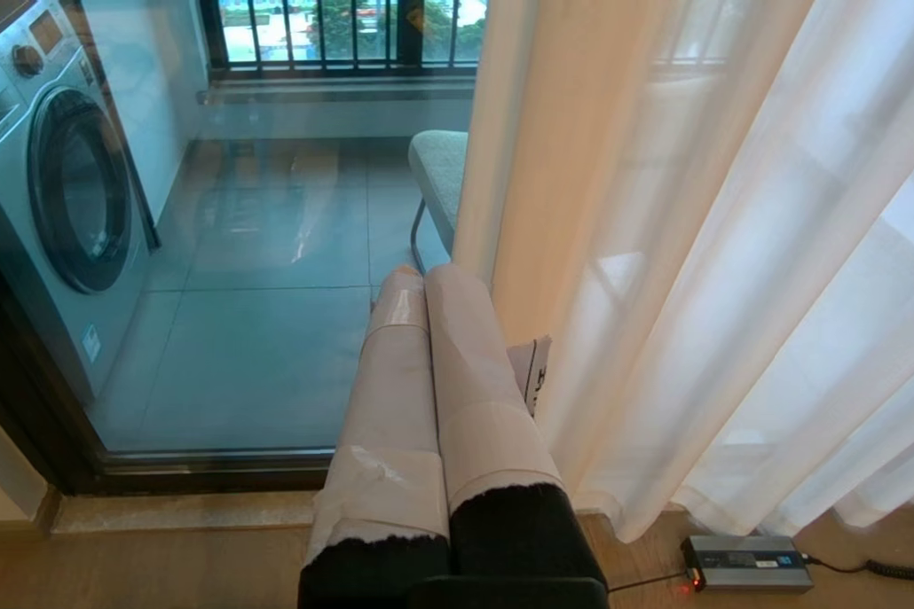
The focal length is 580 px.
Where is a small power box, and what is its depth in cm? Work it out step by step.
Location: (753, 564)
Edge pixels: (686, 563), (805, 564)
Size in pixels = √((805 - 686)² + (564 - 563)²) = 119 px
Real size ≈ 23.4 cm
Depth = focal length × real size / size in pixels = 580 × 23.4 / 119 = 114.1 cm
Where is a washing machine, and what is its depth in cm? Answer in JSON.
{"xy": [8, 113], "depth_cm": 71.3}
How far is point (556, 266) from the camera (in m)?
0.63
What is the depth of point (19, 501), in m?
1.17
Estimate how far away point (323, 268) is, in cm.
90.2
